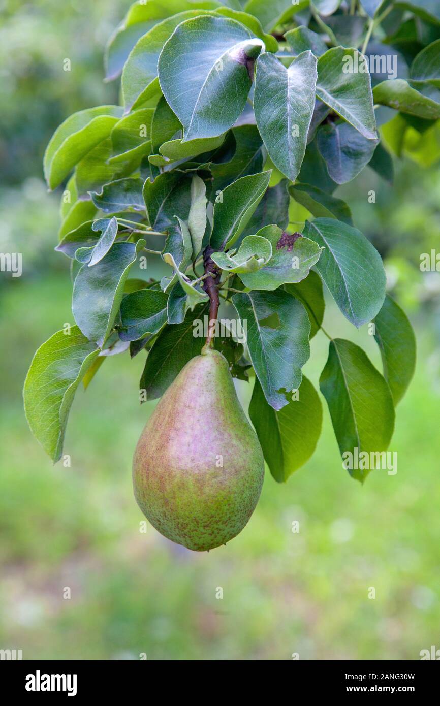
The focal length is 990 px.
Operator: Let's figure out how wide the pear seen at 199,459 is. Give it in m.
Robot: 0.06 m
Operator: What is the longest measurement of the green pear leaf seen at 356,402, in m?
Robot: 0.08 m
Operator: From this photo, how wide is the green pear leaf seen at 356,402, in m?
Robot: 0.03 m
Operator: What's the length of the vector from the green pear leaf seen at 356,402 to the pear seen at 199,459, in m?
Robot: 0.12 m
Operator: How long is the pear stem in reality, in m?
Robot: 0.05 m
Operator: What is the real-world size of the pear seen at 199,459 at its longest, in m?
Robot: 0.10 m
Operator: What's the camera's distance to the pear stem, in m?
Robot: 0.48 m
